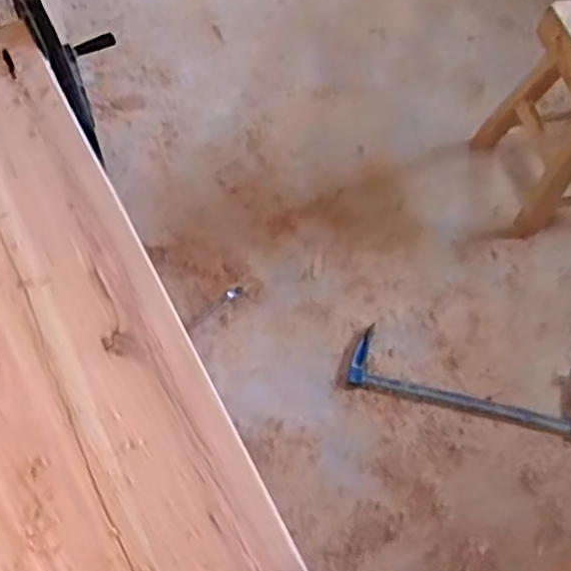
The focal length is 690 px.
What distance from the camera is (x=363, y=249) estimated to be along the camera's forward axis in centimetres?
191.5

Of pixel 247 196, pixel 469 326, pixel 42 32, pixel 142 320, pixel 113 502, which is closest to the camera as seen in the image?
pixel 113 502

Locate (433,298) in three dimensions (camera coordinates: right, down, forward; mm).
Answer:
(354, 34, 1700)

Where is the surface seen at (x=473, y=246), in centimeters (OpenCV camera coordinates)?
(48.2, -10.0, 183.7)

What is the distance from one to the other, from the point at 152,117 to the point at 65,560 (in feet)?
5.572

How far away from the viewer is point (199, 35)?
218.7 centimetres

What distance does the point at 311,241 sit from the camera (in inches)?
71.95

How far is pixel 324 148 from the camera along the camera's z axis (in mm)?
1977

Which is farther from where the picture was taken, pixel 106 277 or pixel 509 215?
pixel 509 215

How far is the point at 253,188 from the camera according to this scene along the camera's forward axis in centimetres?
188.5

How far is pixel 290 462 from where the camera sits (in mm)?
1543

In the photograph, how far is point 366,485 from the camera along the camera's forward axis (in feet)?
5.030

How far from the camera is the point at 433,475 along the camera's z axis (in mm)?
1544

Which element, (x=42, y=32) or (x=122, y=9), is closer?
(x=42, y=32)

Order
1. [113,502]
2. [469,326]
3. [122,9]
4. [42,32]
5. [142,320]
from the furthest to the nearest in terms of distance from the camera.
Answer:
[122,9], [469,326], [42,32], [142,320], [113,502]

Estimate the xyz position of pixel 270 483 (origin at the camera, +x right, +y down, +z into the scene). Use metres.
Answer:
(-0.035, 0.441, 1.528)

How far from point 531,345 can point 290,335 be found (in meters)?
0.567

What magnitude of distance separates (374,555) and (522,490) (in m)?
0.358

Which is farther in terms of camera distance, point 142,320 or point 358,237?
point 358,237

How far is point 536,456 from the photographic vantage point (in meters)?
1.549

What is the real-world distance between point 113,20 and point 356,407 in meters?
1.475

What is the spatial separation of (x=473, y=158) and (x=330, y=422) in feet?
2.736

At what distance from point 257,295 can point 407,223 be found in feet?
1.447
